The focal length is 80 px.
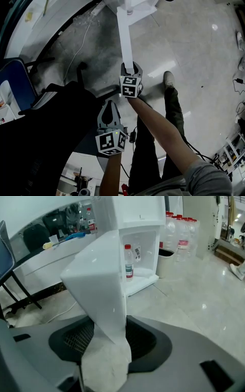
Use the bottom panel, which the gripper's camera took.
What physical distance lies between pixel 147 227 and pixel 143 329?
1.414 ft

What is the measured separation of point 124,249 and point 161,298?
0.382m

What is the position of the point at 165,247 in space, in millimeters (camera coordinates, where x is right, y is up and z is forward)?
(400, 395, 579)

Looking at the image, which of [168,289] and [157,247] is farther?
[168,289]

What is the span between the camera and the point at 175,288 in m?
0.535

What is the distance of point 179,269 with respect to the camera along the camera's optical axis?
0.677 m

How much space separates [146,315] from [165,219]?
0.530 m

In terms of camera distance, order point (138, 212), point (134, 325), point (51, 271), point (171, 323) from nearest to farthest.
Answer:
point (134, 325), point (138, 212), point (171, 323), point (51, 271)

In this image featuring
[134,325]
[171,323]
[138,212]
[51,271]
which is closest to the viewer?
[134,325]

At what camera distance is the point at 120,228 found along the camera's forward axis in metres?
0.210

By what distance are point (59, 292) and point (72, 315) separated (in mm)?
324

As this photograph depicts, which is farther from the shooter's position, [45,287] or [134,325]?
[45,287]

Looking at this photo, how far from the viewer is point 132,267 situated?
0.430 m

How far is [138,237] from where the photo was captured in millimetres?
439

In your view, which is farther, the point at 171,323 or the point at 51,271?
the point at 51,271

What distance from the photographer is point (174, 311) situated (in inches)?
16.84

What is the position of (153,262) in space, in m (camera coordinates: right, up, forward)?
(0.221, 0.207, 0.485)

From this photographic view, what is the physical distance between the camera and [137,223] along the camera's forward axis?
0.222 metres

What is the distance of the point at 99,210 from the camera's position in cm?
21.3

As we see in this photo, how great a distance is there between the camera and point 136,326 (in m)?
0.078

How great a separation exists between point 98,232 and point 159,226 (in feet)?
1.203

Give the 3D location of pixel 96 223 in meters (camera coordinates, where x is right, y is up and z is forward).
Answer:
(-0.142, 0.406, 0.316)

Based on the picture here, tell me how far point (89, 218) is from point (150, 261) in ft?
1.965
